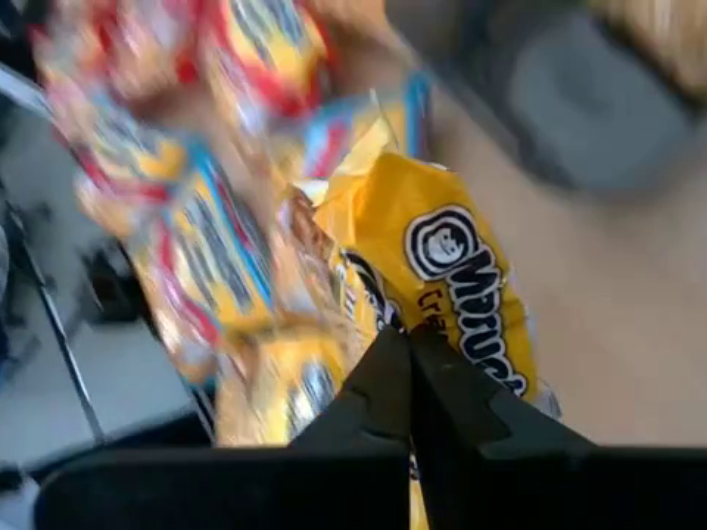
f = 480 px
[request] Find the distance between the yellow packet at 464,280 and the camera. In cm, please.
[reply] 10.2
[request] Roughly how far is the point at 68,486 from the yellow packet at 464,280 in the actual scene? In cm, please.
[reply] 8.1
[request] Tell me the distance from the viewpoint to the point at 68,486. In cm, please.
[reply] 3.6
